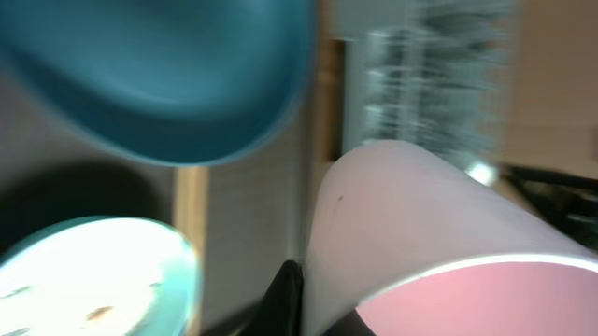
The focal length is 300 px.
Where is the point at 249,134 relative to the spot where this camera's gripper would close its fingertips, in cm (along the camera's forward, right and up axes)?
(13.6, -3.8, 6.0)

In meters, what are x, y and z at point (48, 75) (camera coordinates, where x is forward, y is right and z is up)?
(0.156, -0.131, 0.049)

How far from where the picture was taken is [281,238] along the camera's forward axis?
353mm

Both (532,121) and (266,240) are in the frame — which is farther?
(532,121)

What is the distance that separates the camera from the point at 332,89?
14.71 inches

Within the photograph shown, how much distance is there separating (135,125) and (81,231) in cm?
7.1

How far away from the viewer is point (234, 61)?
25.3cm

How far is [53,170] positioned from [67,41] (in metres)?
0.08

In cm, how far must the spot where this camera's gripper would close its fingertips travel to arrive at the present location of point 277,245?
26.1

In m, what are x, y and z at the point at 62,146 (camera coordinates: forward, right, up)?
(0.188, -0.149, 0.014)

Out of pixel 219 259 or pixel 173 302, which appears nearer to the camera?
pixel 173 302

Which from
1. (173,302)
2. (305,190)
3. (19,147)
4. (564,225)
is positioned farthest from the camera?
(305,190)

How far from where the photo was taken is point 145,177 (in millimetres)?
228

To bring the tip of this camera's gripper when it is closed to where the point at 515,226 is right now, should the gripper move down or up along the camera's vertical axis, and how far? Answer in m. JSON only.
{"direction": "up", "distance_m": 0.022}

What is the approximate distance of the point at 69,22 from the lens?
0.17m

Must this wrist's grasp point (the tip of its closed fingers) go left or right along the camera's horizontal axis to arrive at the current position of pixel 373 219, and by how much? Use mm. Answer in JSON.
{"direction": "right", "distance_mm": 19}

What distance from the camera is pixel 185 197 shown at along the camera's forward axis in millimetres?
254

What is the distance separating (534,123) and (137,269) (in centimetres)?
84.1

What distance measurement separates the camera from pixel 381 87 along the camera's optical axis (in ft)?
1.10

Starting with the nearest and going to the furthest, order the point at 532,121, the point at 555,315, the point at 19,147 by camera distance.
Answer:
the point at 555,315 < the point at 19,147 < the point at 532,121

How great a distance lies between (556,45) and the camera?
2.073 ft

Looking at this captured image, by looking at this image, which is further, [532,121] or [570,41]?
[532,121]

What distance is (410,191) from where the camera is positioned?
8.0 cm

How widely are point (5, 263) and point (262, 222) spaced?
20.7 centimetres

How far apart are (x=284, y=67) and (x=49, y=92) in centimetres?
16.1

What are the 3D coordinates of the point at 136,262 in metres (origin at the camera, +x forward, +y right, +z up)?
(0.217, -0.119, -0.068)

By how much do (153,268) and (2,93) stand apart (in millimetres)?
141
